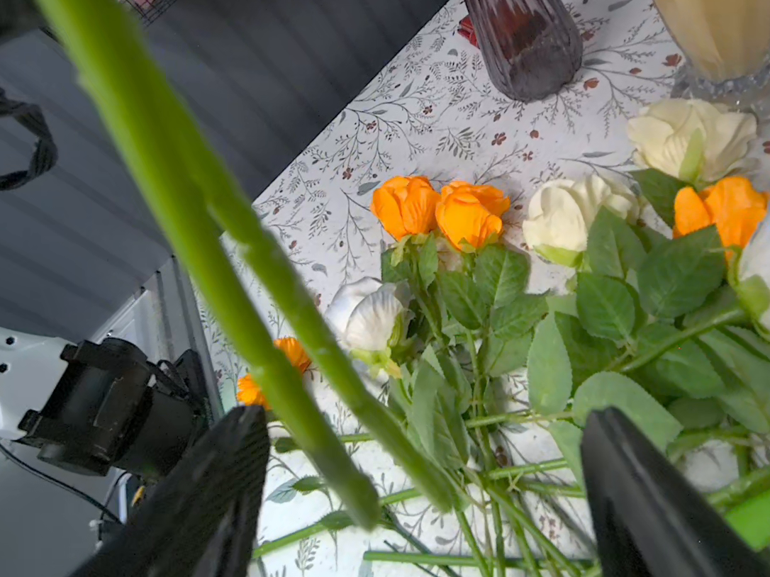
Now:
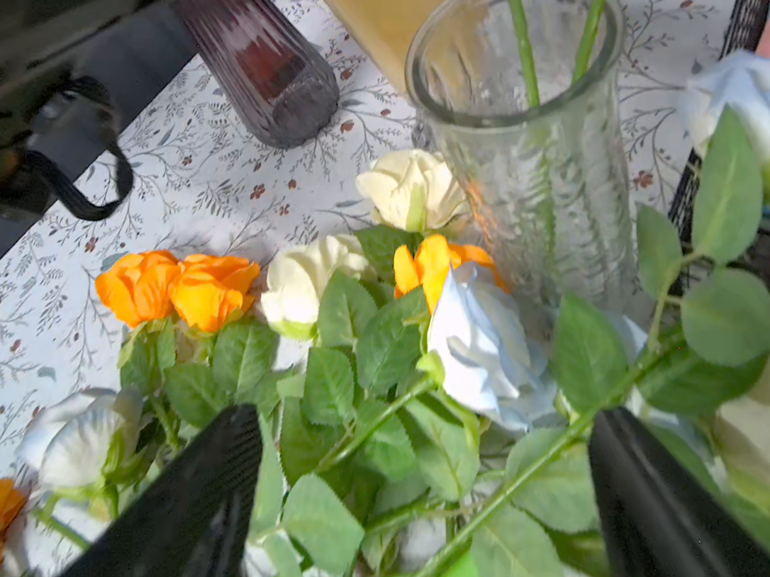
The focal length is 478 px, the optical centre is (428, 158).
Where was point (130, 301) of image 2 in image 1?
[399, 215]
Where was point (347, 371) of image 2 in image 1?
[625, 296]
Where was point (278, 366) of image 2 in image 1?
[530, 291]
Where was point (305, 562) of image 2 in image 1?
hidden
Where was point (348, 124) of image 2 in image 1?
[592, 81]
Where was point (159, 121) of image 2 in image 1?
[399, 77]
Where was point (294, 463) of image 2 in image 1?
[577, 365]
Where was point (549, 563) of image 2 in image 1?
out of view
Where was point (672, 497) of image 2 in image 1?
on the gripper
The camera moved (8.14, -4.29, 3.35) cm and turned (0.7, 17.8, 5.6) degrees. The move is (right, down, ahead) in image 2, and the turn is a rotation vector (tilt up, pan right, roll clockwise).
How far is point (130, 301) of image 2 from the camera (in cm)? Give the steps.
Same point in image 1: (399, 215)
Lens distortion: small, but non-square pixels can throw off triangulation
Estimated depth ~ 38.2 cm
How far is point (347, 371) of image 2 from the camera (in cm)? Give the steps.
Same point in image 1: (625, 296)
Lens distortion: small, but non-square pixels can throw off triangulation
Estimated depth ~ 28.8 cm
